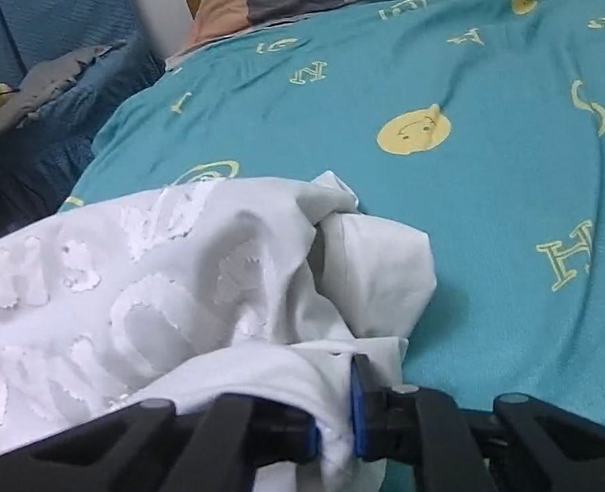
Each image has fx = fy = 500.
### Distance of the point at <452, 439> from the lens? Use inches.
3.0 in

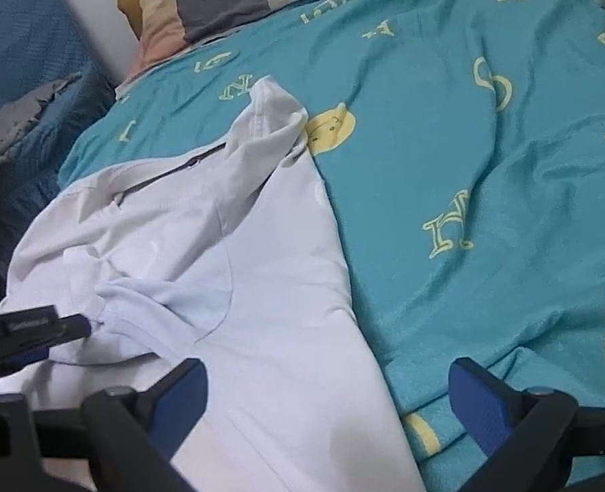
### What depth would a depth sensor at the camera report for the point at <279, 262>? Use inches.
13.4 in

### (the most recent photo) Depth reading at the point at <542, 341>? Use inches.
9.7 in

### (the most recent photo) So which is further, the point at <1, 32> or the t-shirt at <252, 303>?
The point at <1, 32>

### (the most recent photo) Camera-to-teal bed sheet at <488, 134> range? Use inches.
15.4 in

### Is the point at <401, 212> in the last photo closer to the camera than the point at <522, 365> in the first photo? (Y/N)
N

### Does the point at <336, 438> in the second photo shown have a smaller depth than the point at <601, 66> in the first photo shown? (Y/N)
Y

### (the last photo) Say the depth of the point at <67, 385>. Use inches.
13.5 in

